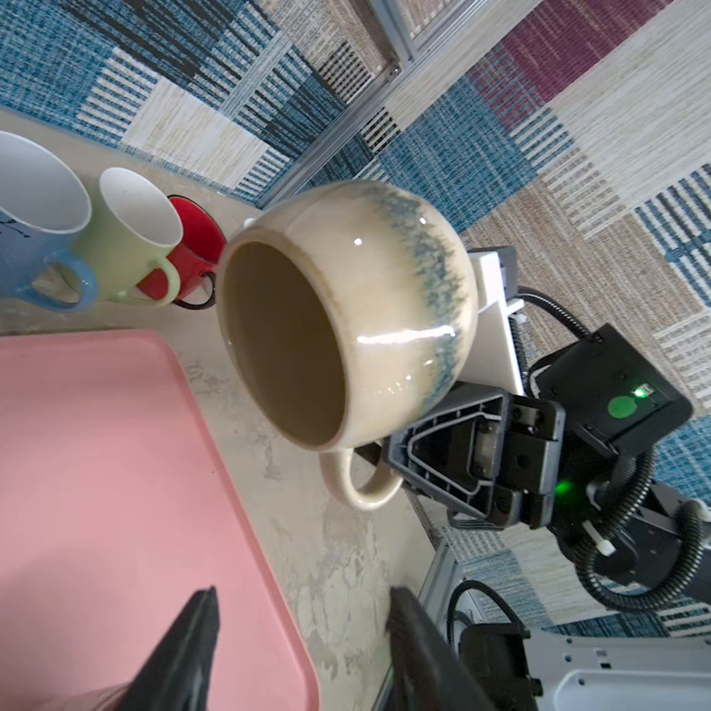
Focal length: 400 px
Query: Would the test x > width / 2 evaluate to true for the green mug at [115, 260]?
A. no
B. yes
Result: A
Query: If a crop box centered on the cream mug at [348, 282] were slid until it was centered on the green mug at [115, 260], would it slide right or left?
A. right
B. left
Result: B
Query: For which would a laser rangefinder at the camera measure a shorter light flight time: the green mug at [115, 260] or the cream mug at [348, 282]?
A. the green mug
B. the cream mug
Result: B
